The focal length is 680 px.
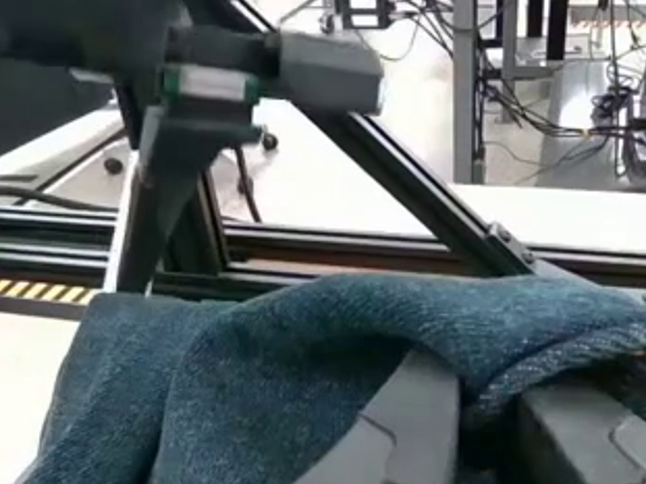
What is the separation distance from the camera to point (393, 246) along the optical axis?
0.445 m

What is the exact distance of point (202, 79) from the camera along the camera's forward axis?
8.27 inches

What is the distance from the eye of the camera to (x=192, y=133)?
215mm

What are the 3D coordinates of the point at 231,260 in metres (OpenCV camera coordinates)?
(-0.062, 0.013, 0.477)

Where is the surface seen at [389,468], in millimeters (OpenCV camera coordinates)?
(6, 21, 61)

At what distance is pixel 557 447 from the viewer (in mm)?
66

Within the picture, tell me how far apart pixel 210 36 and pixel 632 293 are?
28.9 cm

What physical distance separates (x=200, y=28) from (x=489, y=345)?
6.20 inches

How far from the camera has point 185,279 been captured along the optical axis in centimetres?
44.2

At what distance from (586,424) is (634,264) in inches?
13.71

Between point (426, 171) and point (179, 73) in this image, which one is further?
point (426, 171)

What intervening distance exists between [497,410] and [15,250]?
49.2cm

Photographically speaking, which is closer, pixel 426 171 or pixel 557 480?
pixel 557 480

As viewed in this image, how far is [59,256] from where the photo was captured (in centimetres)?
49.3

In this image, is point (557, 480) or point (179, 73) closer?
point (557, 480)

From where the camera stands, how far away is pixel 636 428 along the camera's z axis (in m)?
0.067

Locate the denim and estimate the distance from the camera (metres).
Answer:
(566, 352), 0.083 metres

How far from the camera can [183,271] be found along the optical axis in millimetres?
445
